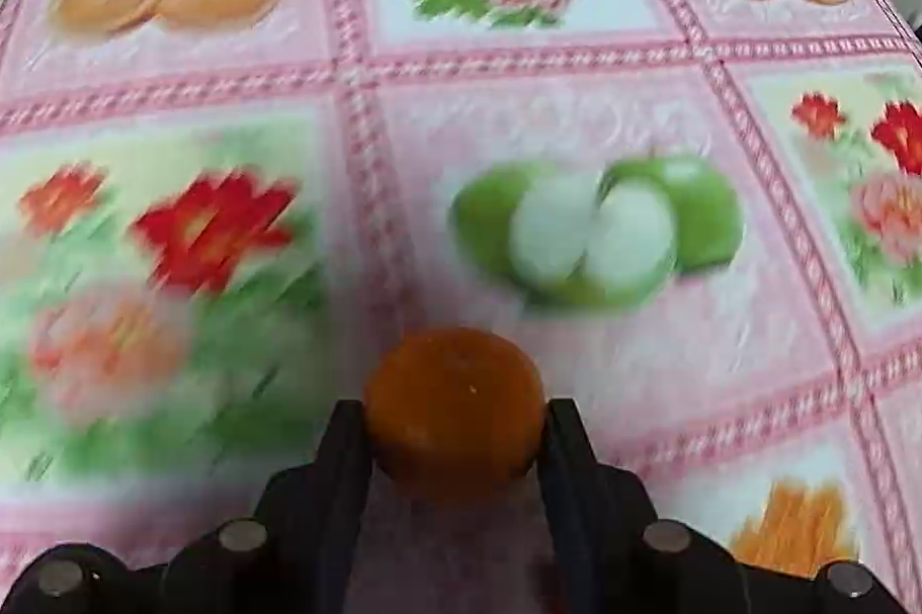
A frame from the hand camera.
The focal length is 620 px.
the small orange fruit real width (inches) ... 1.3
the fruit-print tablecloth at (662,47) depth from viewpoint (inches) ... 7.8
